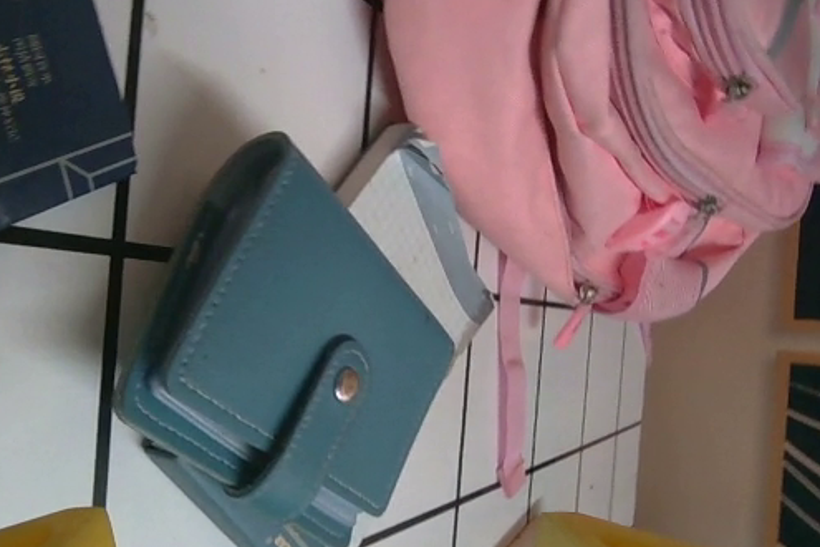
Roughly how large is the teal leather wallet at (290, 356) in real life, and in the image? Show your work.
Real size ≈ 7.8 cm
Opposite edges: (228, 494), (353, 220)
Size in pixels = √((353 − 228)² + (494 − 220)²) = 301 px
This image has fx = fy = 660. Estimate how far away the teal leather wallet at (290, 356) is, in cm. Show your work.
Distance = focal length × real size / size in pixels = 660 × 7.8 / 301 = 17.1 cm
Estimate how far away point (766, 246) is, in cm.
63.5
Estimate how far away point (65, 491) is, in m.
0.15
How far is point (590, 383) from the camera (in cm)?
47.6
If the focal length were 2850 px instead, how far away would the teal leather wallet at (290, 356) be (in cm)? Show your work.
Distance = focal length × real size / size in pixels = 2850 × 7.8 / 301 = 73.9 cm
